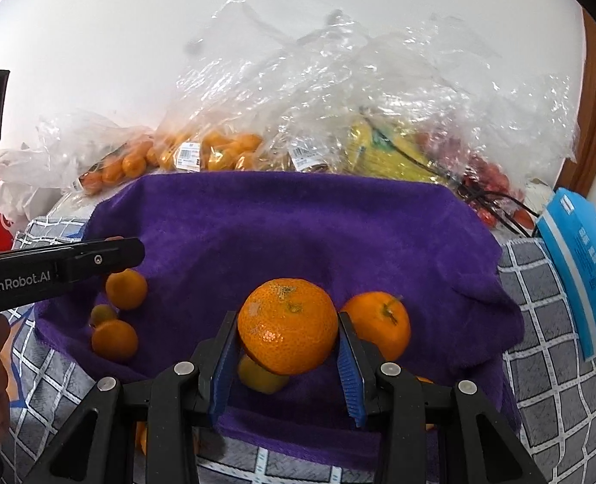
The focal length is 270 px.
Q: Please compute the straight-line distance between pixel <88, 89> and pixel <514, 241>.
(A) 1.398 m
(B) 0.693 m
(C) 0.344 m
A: (B)
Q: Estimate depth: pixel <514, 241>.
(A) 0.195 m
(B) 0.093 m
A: (A)
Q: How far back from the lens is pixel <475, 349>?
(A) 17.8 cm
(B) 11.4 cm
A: (B)
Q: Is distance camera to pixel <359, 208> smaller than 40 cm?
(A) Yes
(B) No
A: (A)
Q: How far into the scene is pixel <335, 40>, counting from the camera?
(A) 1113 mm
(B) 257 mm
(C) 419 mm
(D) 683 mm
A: (B)
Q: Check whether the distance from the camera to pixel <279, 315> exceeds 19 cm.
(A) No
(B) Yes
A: (A)
